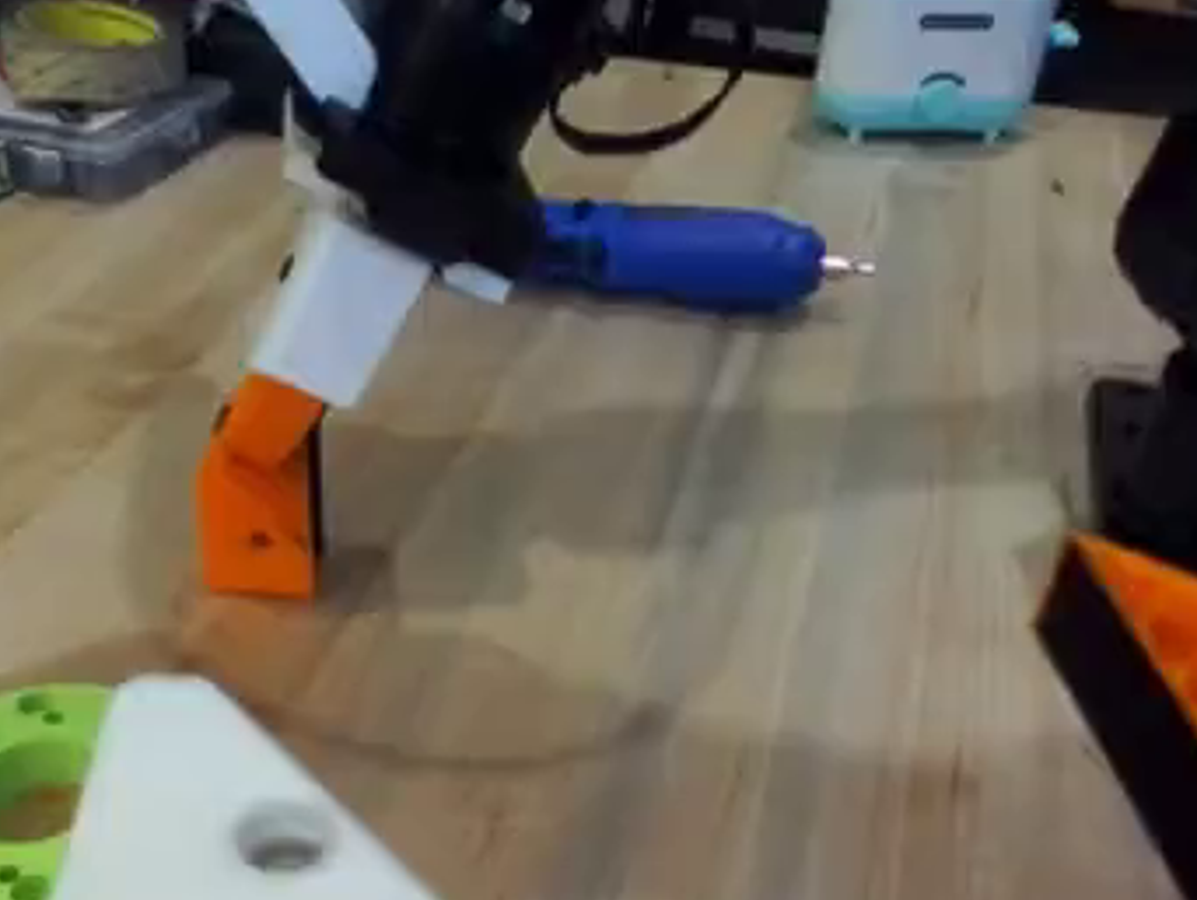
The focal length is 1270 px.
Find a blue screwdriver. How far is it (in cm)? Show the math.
Position in the image: (736, 264)
Endpoints: (699, 309), (705, 207)
Size in pixels = sqrt((705 - 699)^2 + (309 - 207)^2) = 102 px
True size ≈ 4.7 cm
Distance = focal length * true size / size in pixels = 1270 * 4.7 / 102 = 58.5 cm
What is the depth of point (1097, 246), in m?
0.681
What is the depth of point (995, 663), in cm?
42.2
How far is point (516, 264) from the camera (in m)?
0.343
